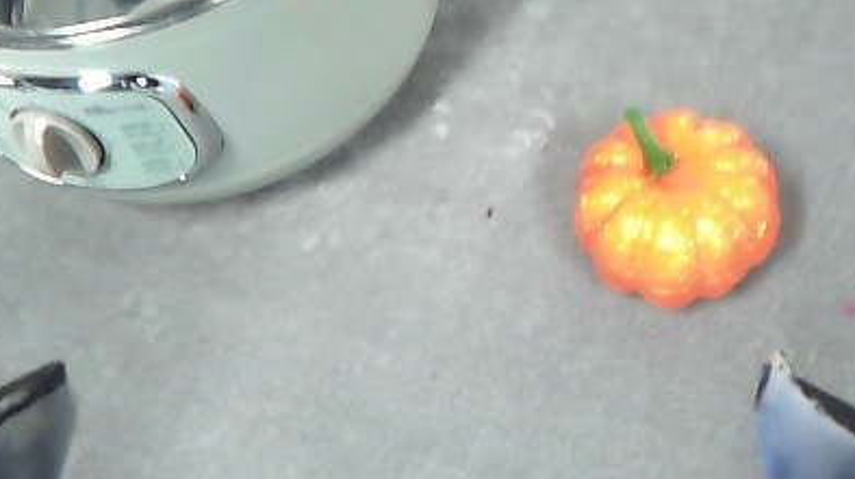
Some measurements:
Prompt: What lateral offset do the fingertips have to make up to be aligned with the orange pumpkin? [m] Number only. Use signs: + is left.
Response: -0.102

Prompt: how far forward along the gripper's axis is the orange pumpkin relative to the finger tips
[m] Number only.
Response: 0.237

